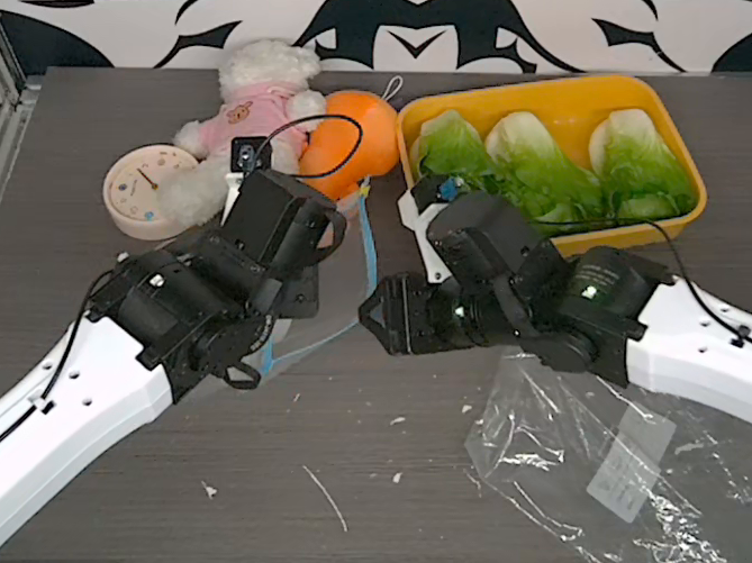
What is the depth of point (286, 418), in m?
0.912
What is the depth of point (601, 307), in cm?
55.3
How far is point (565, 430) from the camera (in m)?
0.879
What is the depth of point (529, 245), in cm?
59.8
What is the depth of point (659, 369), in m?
0.531
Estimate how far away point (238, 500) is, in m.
0.861
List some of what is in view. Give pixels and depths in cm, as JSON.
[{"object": "small pink alarm clock", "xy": [133, 203], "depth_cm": 105.1}, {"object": "yellow plastic tray", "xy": [594, 154], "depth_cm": 108.2}]
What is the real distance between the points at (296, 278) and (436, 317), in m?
0.142
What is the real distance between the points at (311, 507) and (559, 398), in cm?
28.1
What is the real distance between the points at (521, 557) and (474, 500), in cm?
6.7
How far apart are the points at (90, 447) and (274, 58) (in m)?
0.717
